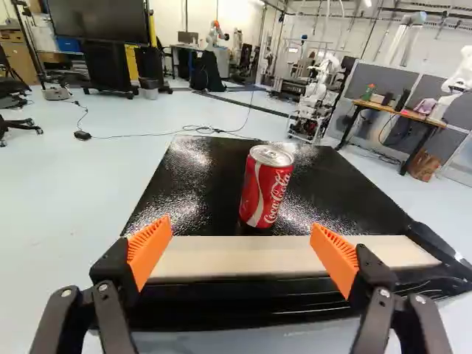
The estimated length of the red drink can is 4.4 inches.
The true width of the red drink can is 2.0 inches.
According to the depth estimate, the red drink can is 8.3 inches from the camera.
